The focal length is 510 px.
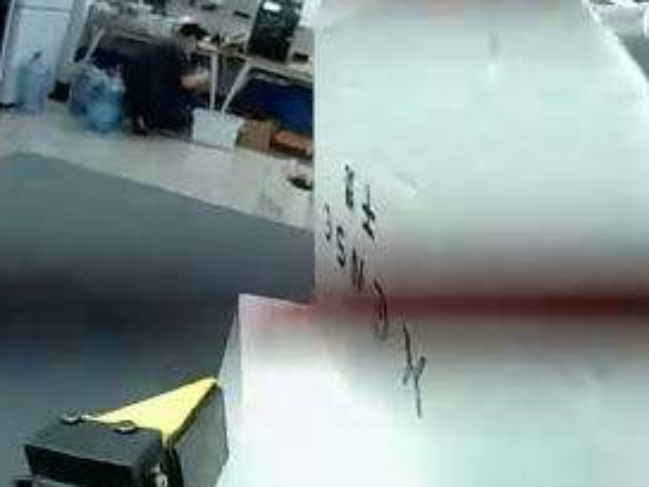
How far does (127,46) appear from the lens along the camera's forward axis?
4.039 metres

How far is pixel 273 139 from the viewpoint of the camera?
13.930ft

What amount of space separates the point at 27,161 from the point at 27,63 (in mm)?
3479

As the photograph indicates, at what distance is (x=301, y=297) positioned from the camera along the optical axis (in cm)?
54.8

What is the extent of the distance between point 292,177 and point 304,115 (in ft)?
6.920

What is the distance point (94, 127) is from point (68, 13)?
4.219 feet

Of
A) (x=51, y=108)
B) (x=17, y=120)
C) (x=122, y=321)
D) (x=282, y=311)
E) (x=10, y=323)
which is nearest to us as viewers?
(x=282, y=311)

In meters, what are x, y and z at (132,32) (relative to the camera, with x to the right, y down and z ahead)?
(-1.757, -1.861, 4.018)

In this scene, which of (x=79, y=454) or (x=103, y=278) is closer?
(x=79, y=454)

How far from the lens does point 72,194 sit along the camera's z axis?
0.613 meters

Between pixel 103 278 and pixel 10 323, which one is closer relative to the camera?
pixel 10 323

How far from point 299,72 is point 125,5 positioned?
179.2 cm

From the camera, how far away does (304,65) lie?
4225 mm

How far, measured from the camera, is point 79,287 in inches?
17.15

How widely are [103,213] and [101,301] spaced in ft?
0.656

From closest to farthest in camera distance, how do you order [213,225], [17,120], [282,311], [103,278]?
[282,311] → [103,278] → [213,225] → [17,120]

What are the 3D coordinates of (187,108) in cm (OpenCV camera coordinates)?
(-112.1, -107.5, 387.3)

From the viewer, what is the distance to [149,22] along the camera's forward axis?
13.045ft

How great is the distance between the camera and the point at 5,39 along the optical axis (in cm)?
304.5

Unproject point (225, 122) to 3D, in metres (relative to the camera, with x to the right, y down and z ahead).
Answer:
(-0.807, -0.963, 3.934)

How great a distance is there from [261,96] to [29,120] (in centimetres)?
201.7

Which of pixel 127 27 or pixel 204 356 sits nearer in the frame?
pixel 204 356

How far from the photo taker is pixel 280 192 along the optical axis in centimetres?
240.3
